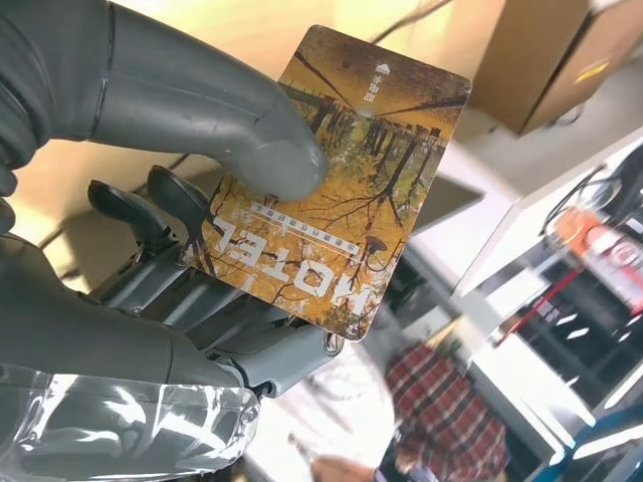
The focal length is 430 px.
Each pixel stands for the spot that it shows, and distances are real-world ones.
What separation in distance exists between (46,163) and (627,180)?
797 millimetres

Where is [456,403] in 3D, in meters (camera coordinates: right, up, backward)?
(0.639, -0.770, -2.053)

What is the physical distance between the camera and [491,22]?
630 millimetres

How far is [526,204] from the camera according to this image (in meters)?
0.544

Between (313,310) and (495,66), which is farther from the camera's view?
(495,66)

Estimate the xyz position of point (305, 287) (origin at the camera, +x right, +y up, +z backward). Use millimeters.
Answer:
(-5, -14, -127)

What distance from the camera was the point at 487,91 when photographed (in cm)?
71.9

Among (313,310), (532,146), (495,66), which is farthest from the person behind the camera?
(532,146)

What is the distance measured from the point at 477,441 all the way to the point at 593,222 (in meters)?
1.601

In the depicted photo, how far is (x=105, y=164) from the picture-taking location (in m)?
0.415

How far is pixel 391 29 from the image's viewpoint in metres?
0.523

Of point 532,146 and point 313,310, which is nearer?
point 313,310

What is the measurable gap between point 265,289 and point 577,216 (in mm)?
699

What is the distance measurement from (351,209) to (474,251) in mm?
546

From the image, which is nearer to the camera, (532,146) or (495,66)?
(495,66)

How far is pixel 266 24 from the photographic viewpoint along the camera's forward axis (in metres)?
0.425

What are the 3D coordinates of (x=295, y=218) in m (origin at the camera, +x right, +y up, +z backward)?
(-0.008, 0.007, -0.129)

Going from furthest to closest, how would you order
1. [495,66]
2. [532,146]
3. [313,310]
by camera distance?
1. [532,146]
2. [495,66]
3. [313,310]

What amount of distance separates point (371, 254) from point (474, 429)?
2164mm

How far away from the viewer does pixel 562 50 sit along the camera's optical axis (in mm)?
585

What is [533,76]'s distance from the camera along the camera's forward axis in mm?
637

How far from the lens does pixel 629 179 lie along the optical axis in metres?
0.693

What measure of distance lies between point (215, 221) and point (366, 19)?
0.441m
